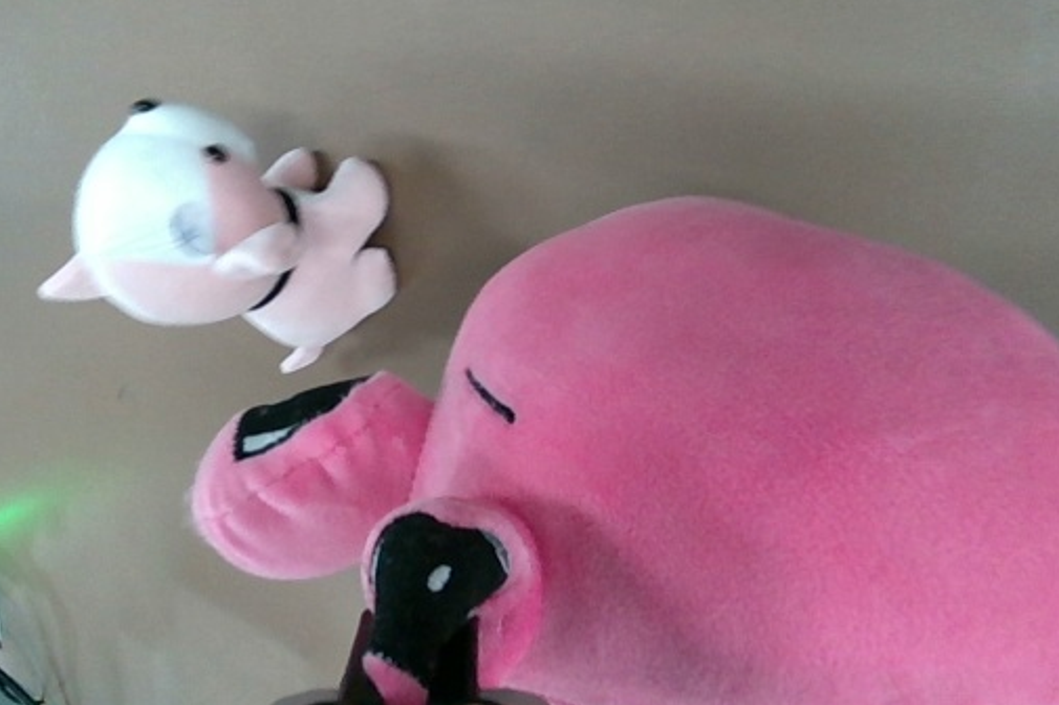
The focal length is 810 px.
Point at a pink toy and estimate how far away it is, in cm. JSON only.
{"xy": [189, 238], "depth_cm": 38.4}
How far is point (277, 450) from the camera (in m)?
0.196
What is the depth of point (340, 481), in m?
0.191
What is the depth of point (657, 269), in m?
0.207
